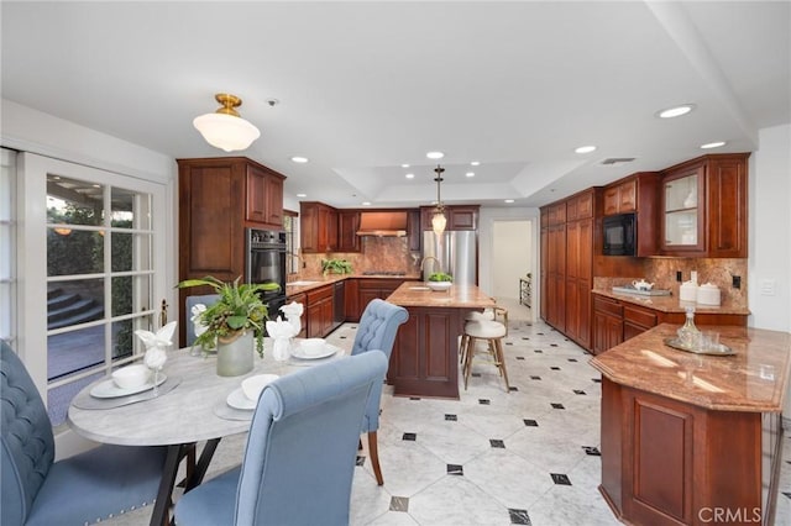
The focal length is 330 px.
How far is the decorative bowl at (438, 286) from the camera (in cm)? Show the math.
Opposite edges: (426, 284), (452, 285)
Actual size ≈ 32.7 cm
Apparent size = √((452 - 426)² + (285 - 284)²) = 26 px
Depth = focal length × actual size / apparent size = 330 × 32.7 / 26 = 415.0 cm
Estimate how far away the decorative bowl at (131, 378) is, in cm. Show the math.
Opposite edges: (112, 381), (151, 371)
Actual size ≈ 17.8 cm
Apparent size = √((151 - 112)² + (381 - 371)²) = 40 px
Depth = focal length × actual size / apparent size = 330 × 17.8 / 40 = 146.8 cm
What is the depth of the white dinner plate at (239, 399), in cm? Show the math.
Opposite edges: (226, 401), (257, 401)
Actual size ≈ 12.7 cm
Apparent size = 257 - 226 = 31 px
Depth = focal length × actual size / apparent size = 330 × 12.7 / 31 = 135.2 cm
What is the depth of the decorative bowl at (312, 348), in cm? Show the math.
Opposite edges: (299, 346), (325, 346)
Actual size ≈ 15.9 cm
Apparent size = 325 - 299 = 26 px
Depth = focal length × actual size / apparent size = 330 × 15.9 / 26 = 201.8 cm
